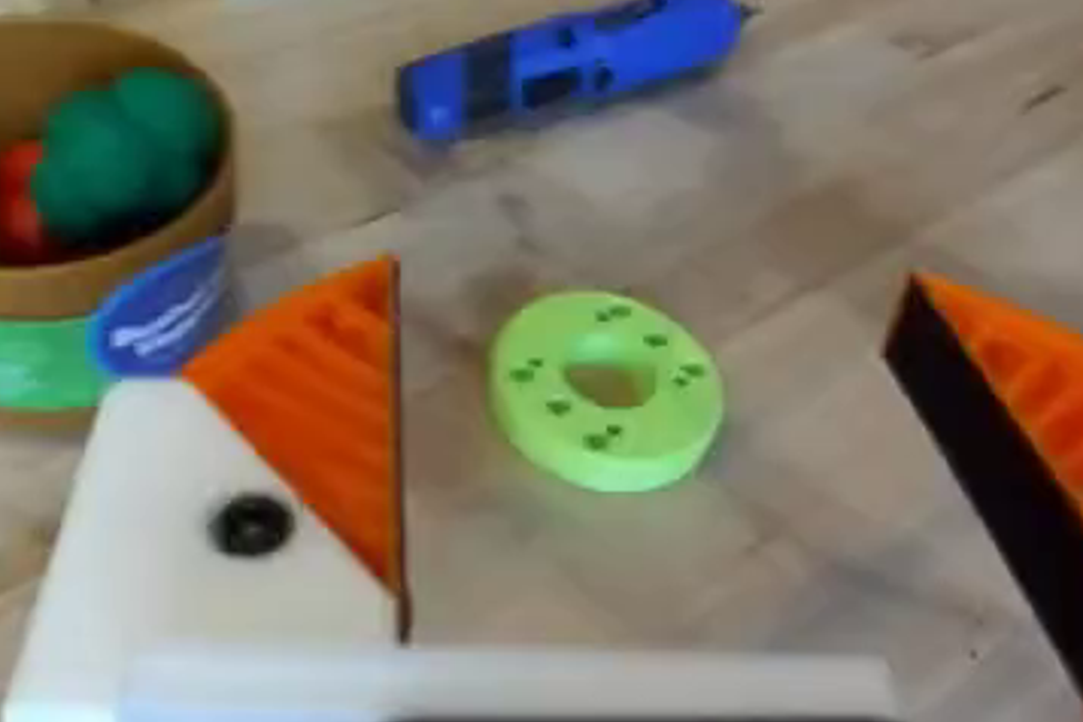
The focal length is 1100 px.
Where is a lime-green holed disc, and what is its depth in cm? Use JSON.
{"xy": [620, 441], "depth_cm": 40.1}
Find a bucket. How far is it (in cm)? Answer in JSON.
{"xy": [19, 338], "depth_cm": 34.5}
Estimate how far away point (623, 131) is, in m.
0.57
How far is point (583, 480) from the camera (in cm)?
40.2
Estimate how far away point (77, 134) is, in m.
0.36
